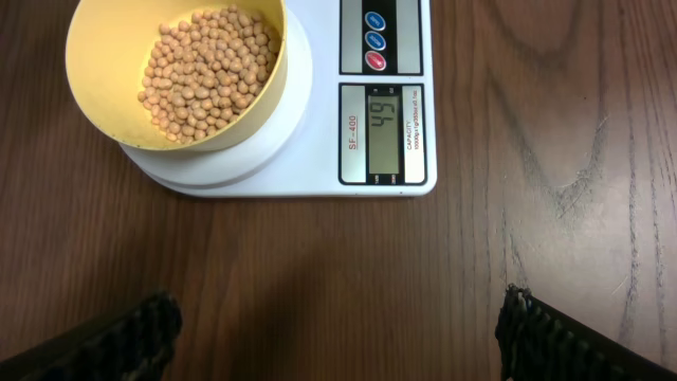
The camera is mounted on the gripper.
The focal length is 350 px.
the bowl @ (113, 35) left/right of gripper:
Left.
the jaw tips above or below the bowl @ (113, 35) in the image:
Below.
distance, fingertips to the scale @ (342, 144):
5.4 inches.
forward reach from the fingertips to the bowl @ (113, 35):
5.7 inches.
